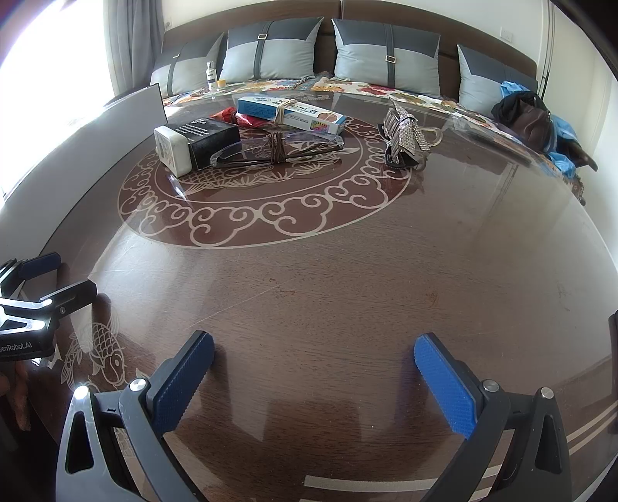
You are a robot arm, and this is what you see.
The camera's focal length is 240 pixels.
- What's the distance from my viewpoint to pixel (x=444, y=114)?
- roughly 412 mm
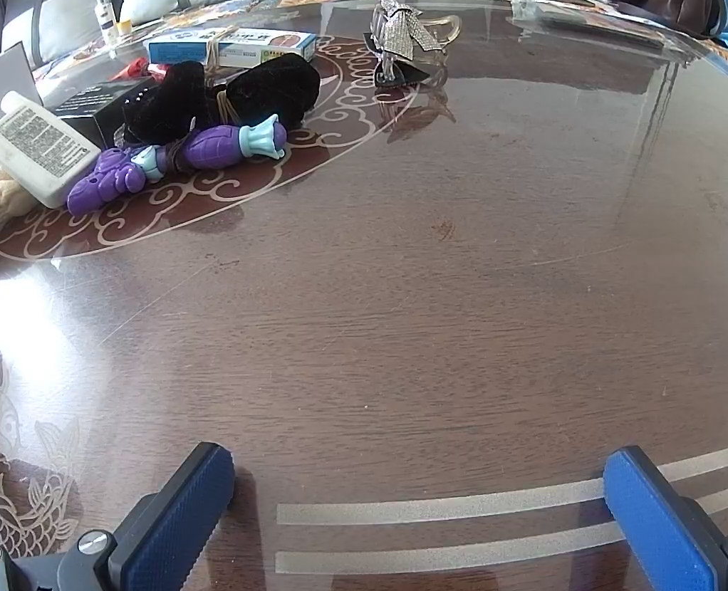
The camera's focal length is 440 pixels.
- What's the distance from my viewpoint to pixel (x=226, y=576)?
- roughly 96 mm
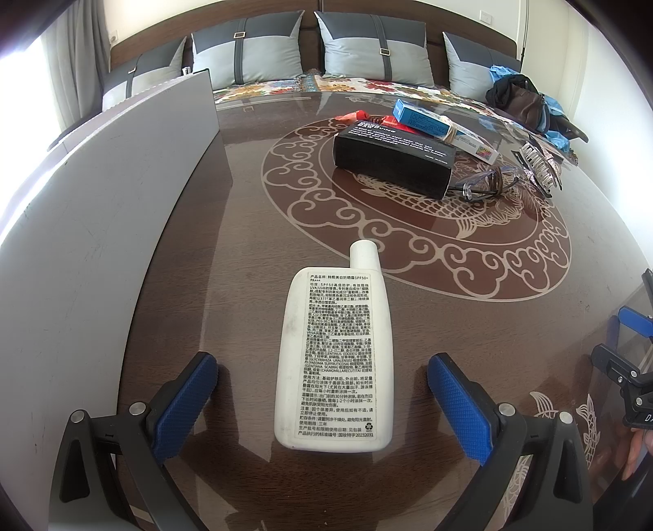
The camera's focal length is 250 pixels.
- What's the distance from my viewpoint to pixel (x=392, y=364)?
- roughly 100 mm
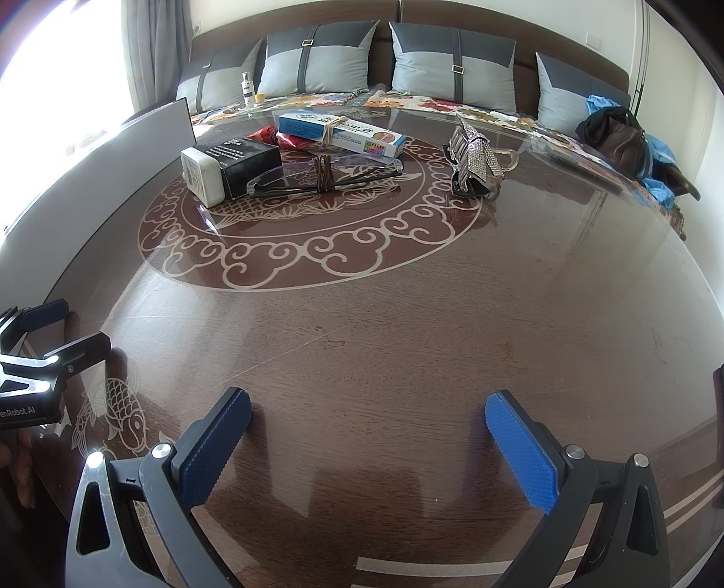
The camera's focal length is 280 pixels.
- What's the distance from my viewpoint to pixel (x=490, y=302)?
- roughly 150 mm
